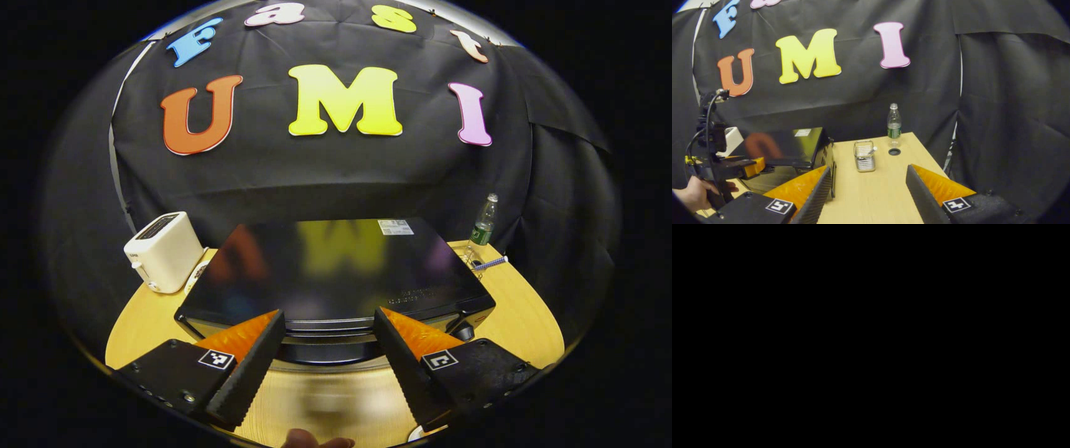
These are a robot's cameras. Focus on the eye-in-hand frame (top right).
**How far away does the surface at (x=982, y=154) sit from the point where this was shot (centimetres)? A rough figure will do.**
70 centimetres.

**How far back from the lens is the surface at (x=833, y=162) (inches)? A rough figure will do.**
21 inches.

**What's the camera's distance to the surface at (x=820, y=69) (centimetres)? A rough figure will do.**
75 centimetres.

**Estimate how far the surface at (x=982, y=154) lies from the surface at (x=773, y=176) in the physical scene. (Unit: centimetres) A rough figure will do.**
104 centimetres.

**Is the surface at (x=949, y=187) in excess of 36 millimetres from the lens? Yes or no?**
Yes.

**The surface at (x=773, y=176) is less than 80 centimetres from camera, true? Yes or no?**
Yes.

